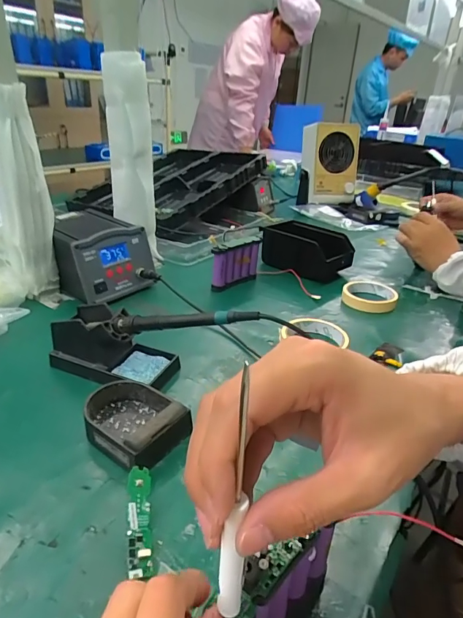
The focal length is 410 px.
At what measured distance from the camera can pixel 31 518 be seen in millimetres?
336

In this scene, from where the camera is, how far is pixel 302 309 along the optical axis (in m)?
0.66

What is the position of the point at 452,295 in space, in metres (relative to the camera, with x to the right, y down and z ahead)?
(0.397, -0.024, 0.732)

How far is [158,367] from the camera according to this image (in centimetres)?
49.3

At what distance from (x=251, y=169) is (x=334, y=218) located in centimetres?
27.3

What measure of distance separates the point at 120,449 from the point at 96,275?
0.34 m

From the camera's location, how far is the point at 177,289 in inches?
24.97

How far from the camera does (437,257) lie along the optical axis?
0.76 meters

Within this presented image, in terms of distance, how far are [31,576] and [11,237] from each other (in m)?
0.47

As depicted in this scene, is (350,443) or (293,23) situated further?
(293,23)

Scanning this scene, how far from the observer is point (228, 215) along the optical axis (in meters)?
1.10

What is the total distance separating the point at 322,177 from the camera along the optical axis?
3.969ft

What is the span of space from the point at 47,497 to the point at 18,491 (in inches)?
1.05

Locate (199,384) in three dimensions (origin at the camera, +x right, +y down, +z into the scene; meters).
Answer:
(-0.039, 0.092, 0.498)

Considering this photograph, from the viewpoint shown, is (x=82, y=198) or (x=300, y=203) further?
(x=300, y=203)

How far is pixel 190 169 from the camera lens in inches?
47.70

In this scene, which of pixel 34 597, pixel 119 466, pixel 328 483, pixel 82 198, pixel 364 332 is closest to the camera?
pixel 328 483

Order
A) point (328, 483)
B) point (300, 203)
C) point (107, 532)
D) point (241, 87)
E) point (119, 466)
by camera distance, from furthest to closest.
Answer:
1. point (241, 87)
2. point (300, 203)
3. point (119, 466)
4. point (107, 532)
5. point (328, 483)

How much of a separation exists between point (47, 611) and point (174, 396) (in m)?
0.23

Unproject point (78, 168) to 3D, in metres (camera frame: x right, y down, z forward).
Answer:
(-0.847, -0.778, 2.255)

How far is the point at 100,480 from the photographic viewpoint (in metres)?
0.37

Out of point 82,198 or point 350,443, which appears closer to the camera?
point 350,443

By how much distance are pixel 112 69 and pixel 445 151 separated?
7.115ft
